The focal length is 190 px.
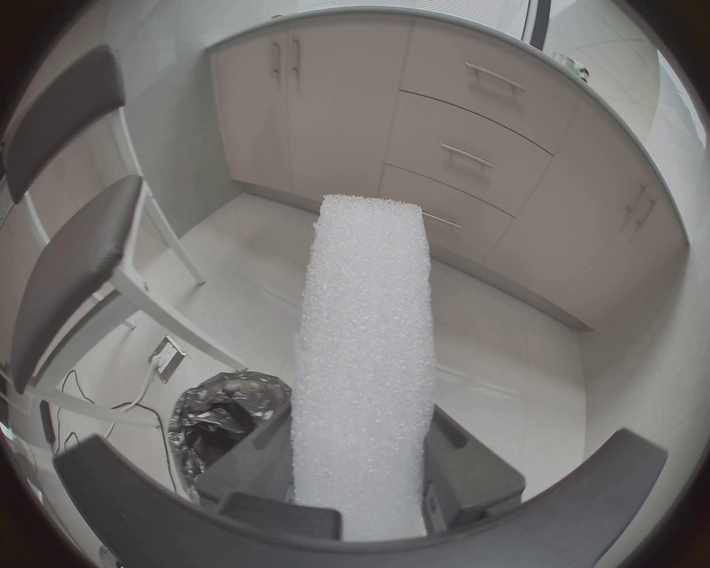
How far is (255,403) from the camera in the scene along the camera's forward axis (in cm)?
20.6

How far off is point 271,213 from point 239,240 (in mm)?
218

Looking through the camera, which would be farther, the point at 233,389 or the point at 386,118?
the point at 386,118

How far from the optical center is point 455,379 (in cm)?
49.8

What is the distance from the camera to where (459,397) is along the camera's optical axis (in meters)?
0.466

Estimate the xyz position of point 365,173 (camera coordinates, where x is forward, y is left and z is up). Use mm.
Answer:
(589, -34, 373)

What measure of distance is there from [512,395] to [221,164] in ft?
5.080

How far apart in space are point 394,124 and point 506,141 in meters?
0.309

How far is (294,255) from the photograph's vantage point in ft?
2.326

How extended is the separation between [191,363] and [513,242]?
1076 millimetres

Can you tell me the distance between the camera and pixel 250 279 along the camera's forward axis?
62.2 cm

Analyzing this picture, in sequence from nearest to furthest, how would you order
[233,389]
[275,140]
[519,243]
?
1. [233,389]
2. [519,243]
3. [275,140]

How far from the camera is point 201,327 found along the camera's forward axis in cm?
49.6

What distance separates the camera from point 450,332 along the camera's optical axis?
590 mm

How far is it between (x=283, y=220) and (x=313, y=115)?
1.531 ft

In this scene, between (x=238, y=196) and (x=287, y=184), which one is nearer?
(x=287, y=184)

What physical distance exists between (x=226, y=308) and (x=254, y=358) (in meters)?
0.201

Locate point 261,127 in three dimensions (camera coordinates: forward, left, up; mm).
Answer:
(568, 363, 611)

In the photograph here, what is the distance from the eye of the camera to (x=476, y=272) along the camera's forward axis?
2.413 feet

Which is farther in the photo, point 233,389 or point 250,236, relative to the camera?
point 250,236

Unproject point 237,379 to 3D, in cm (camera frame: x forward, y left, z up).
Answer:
(22.9, 16.7, -13.5)

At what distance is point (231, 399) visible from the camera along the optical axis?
8.01 inches

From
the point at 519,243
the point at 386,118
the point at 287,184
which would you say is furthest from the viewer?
the point at 287,184
